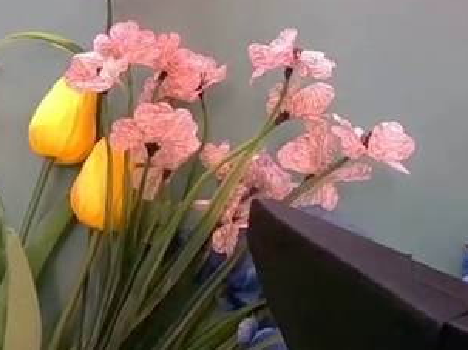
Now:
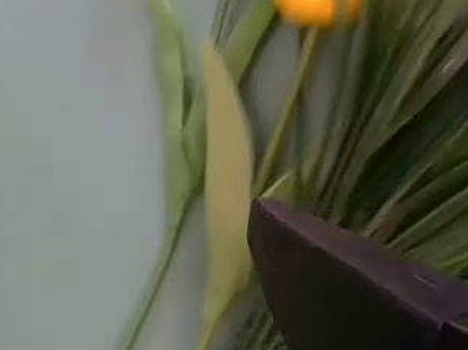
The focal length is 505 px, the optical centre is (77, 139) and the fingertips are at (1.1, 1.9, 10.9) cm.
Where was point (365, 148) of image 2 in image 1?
[118, 333]
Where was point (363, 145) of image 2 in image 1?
[117, 330]
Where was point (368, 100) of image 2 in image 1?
[122, 293]
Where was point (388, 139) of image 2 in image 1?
[135, 327]
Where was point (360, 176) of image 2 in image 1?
out of view
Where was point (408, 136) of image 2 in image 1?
[151, 324]
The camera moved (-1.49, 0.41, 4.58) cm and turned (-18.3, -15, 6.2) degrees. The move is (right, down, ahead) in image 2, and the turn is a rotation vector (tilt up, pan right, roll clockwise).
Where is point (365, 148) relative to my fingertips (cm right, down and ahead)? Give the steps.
Same point in image 1: (118, 333)
Lens distortion: small
Corrected for the turn = (118, 333) rotated by (18.3, 15, -6.2) degrees = (263, 156)
Disparity in x = 263 - 365 = -102 px
Pixels from centre = 263 - 77 = 186 px
Depth = (focal length · move right - pixels from centre · move ahead) / disparity = (505 · (-1.49) - 186 · 4.58) / (-102) = (-752.45 - 851.88) / (-102) = -1604.33 / (-102) = 15.7 cm
Right of the camera = (x - centre x) · depth / focal length = (365 - 77) · 15.7 / 505 = 9.0 cm
Down from the camera = (y - centre y) · depth / focal length = (148 - 139) · 15.7 / 505 = 0.3 cm
Offset = (right, down, depth) - fingertips = (9.0, 0.3, 15.7) - (1.1, 1.9, 10.9) = (7.9, -1.6, 4.8) cm
Between the fingers? no
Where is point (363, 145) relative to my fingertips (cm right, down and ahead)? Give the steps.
Same point in image 1: (117, 330)
Lens distortion: small
Corrected for the turn = (117, 330) rotated by (18.3, 15, -6.2) degrees = (262, 153)
Disparity in x = 262 - 363 = -101 px
Pixels from centre = 262 - 77 = 185 px
Depth = (focal length · move right - pixels from centre · move ahead) / disparity = (505 · (-1.49) - 185 · 4.58) / (-101) = (-752.45 - 847.3) / (-101) = -1599.75 / (-101) = 15.8 cm
Right of the camera ≈ 9.1 cm
Down from the camera ≈ 0.2 cm
Offset = (right, down, depth) - fingertips = (9.1, 0.2, 15.8) - (1.1, 1.9, 10.9) = (8.0, -1.7, 4.9) cm
Between the fingers? no
